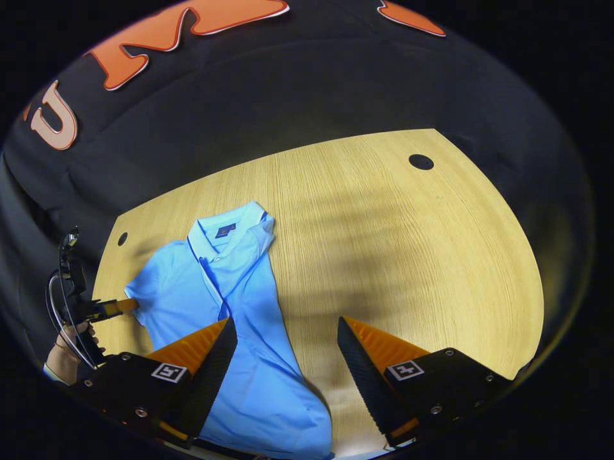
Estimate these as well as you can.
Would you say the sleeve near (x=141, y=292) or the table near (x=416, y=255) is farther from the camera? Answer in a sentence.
Of the sleeve near (x=141, y=292) and the table near (x=416, y=255), the camera is farther from the sleeve.

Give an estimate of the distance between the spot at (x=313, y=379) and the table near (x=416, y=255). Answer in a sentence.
As the crow flies, the spot at (x=313, y=379) to the table near (x=416, y=255) is 23.4 cm.

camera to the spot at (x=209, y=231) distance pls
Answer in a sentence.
The photo places the spot at (x=209, y=231) at a depth of 37.7 cm.

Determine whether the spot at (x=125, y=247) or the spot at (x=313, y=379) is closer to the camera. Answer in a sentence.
Of the spot at (x=313, y=379) and the spot at (x=125, y=247), the one nearer the lens is the spot at (x=313, y=379).

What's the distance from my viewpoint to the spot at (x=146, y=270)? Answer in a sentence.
The distance between the lens and the spot at (x=146, y=270) is 35.1 cm.

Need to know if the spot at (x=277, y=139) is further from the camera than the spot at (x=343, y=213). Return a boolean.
true

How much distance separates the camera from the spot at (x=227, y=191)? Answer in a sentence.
Looking through the camera, the spot at (x=227, y=191) is about 45.2 cm away.

